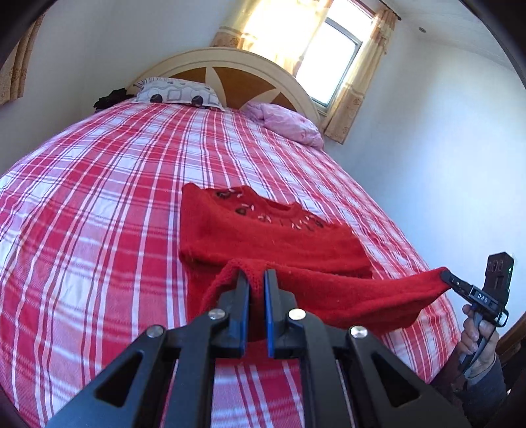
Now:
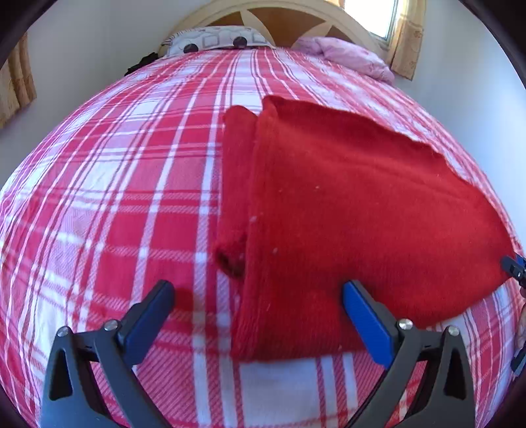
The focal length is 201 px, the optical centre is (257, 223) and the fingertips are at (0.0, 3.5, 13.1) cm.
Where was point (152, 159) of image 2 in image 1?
[138, 206]
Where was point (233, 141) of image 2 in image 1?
[186, 204]
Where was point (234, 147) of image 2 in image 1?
[187, 211]
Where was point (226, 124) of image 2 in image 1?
[181, 193]
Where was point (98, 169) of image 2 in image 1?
[101, 203]
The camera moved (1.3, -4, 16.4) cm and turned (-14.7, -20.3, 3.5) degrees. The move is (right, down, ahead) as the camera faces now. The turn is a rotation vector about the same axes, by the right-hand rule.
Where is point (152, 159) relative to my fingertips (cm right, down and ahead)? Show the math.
In image 1: (138, 206)
Lens distortion: too large to triangulate
Estimated depth ~ 17.8 cm
Right of the camera ~ -10.8 cm
Down from the camera ~ -6.6 cm
From the fingertips = (right, down, depth) - fingertips = (-10.8, -6.6, 17.8) - (0.0, 3.5, 13.1) = (-10.8, -10.1, 4.7) cm
Would the fingertips close on that exact spot? no
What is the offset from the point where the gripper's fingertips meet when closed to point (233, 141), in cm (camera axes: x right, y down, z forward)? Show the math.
In image 1: (186, 204)
Lens distortion: too large to triangulate
Estimated depth ~ 15.0 cm
Right of the camera ~ -1.9 cm
Down from the camera ~ -6.5 cm
From the fingertips = (right, down, depth) - fingertips = (-1.9, -6.5, 15.0) - (0.0, 3.5, 13.1) = (-1.9, -10.0, 1.9) cm
Would the fingertips close on that exact spot? no
